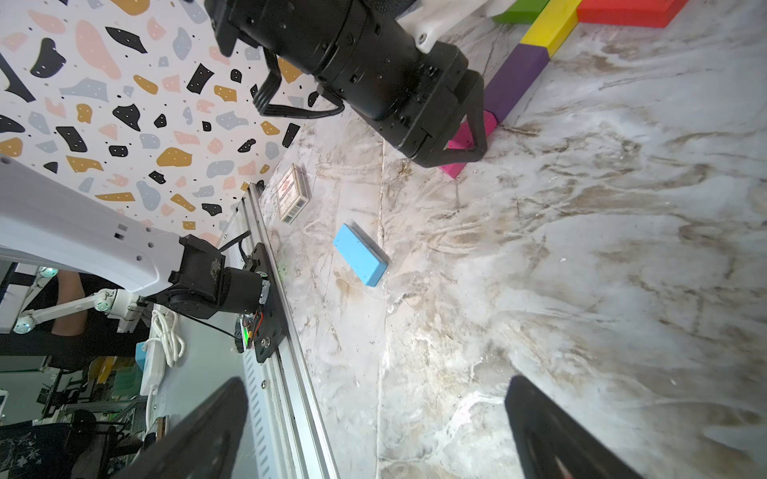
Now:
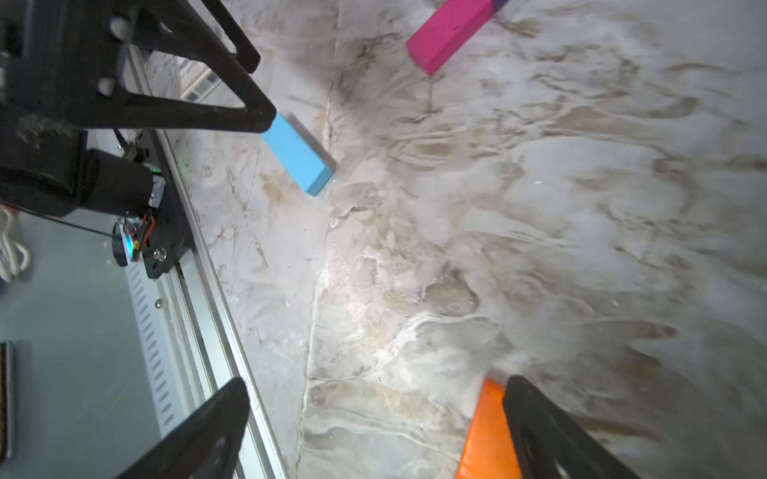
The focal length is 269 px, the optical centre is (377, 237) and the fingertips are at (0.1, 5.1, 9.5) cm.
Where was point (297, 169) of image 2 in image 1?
[358, 265]
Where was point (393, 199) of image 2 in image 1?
[436, 285]
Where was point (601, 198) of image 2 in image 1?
[630, 270]
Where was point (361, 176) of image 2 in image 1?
[409, 267]
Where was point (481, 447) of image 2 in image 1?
out of view
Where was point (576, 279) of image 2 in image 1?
[623, 355]
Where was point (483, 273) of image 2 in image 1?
[526, 351]
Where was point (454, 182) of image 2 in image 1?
[486, 265]
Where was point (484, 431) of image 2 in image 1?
out of view
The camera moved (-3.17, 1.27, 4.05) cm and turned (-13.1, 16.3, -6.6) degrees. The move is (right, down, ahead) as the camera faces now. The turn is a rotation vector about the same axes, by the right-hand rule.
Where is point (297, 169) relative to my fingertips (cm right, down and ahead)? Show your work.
In image 1: (358, 265)
Lens distortion: small, but non-square pixels can throw off triangulation
Estimated depth ≈ 23.4 cm
Right of the camera ≈ -7.0 cm
Down from the camera ≈ -5.6 cm
From the fingertips = (right, down, depth) − fingertips = (-7.0, -5.6, 23.4) − (0.1, 5.1, 9.5) = (-7.1, -10.7, 13.9) cm
Between the fingers? no
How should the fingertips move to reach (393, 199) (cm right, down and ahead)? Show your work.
In image 1: (436, 285)
Lens distortion: small
Corrected for the turn = (436, 285) rotated by (13.1, -16.3, 6.6) degrees = (356, 224)
Disparity in x = 356 − 393 = -37 px
Pixels from centre = 356 − 377 = -21 px
Depth = (focal length × move right − pixels from centre × move ahead) / disparity = (269 × (-3.17) − (-21) × 4.05) / (-37) = (-852.73 − (-85.05)) / (-37) = -767.68 / (-37) = 20.7 cm
Right of the camera = (x − centre x) × depth / focal length = (393 − 377) × 20.7 / 269 = 1.2 cm
Down from the camera = (y − centre y) × depth / focal length = (199 − 237) × 20.7 / 269 = -2.9 cm
From the fingertips = (right, down, depth) − fingertips = (1.2, -2.9, 20.7) − (0.1, 5.1, 9.5) = (1.1, -8.0, 11.2) cm
Between the fingers? no
